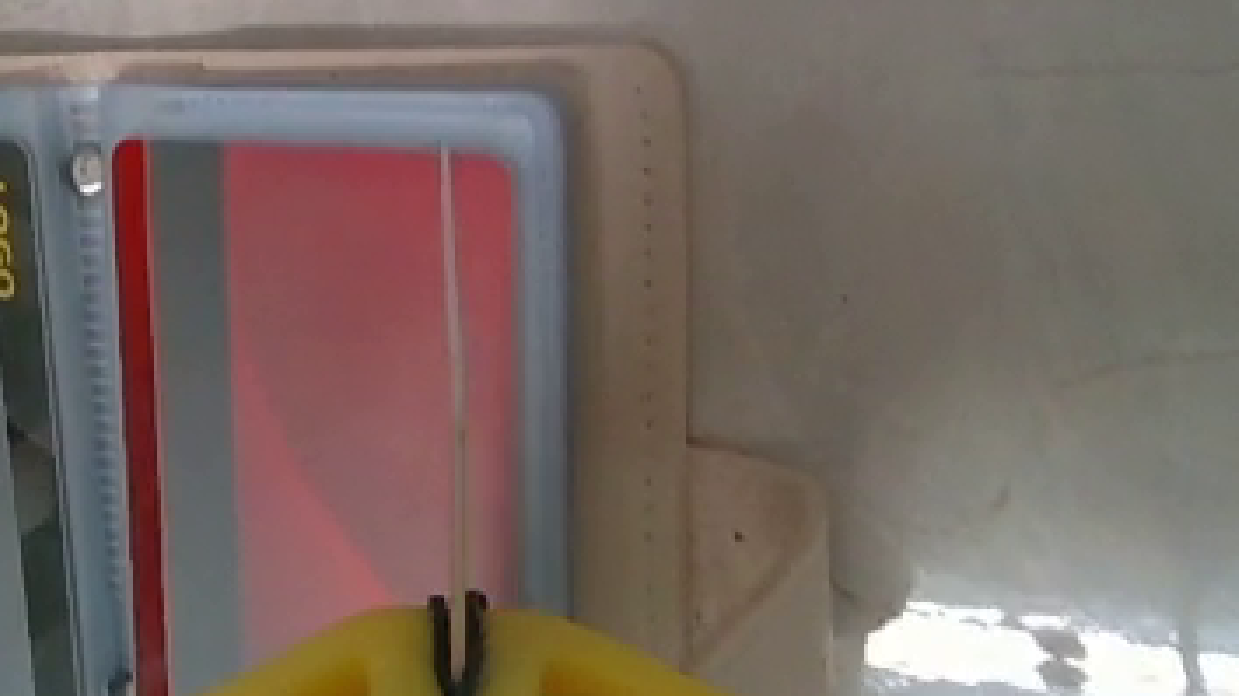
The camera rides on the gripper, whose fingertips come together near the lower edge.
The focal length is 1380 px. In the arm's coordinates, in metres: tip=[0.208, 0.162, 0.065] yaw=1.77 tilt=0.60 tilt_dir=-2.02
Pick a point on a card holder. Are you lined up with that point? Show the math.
Card holder: at (638, 313)
Where the gripper would land if it went straight down: (721, 455)
Error right in the image ≈ -0.008 m
Error up in the image ≈ 0.014 m
Image right, in the arm's axes = (cos(yaw), sin(yaw)) = (cos(1.77), sin(1.77)) = (-0.198, 0.980)
Image up, in the arm's axes = (-sin(yaw), cos(yaw)) = (-0.980, -0.198)
Move = error right * image right + error up * image up = -0.008 * (-0.198, 0.980) + 0.014 * (-0.980, -0.198) = (-0.012, -0.011) m
Target = tip + move = (0.208, 0.162) + (-0.012, -0.011) = (0.196, 0.151) m
Distance to move = sqrt((-0.012)^2 + (-0.011)^2) = 0.016 m
Lined up (within 0.02 m)? 0.016 < 0.02, so yes
